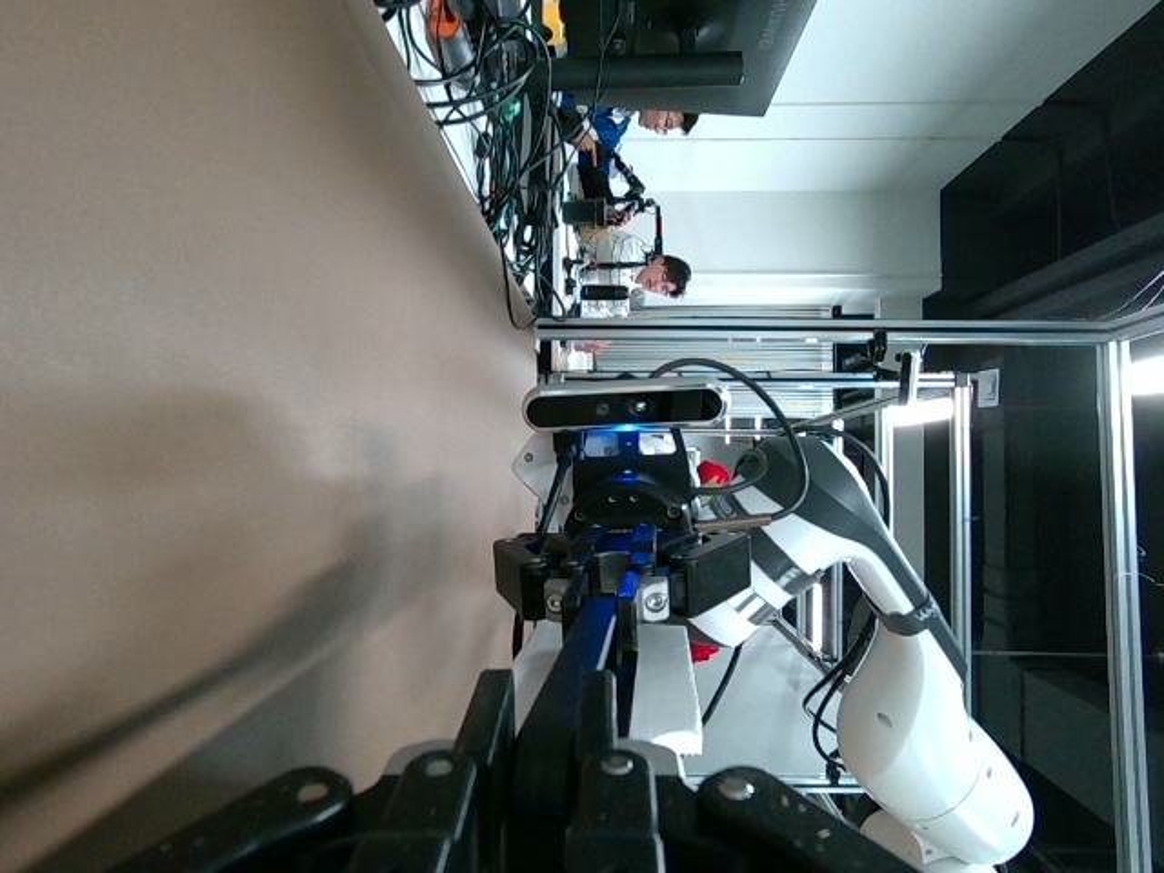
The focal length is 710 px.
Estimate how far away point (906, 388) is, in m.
1.41
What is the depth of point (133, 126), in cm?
25.1
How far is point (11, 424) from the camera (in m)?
0.20
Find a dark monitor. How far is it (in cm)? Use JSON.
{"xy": [641, 53], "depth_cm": 91.5}
